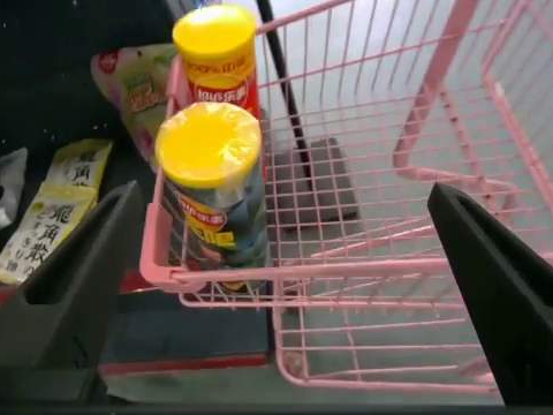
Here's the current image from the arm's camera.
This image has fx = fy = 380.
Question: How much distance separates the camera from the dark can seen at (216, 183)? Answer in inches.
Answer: I'd say 9 inches.

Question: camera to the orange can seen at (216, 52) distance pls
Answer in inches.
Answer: Looks like 12 inches.

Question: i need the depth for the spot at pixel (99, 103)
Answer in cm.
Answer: Roughly 66 centimeters from the viewpoint.

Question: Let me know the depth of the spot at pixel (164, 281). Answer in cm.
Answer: 29 centimeters, roughly.

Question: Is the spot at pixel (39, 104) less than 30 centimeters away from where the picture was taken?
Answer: Nope.

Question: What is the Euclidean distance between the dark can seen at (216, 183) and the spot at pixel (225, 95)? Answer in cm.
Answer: Around 14 centimeters.

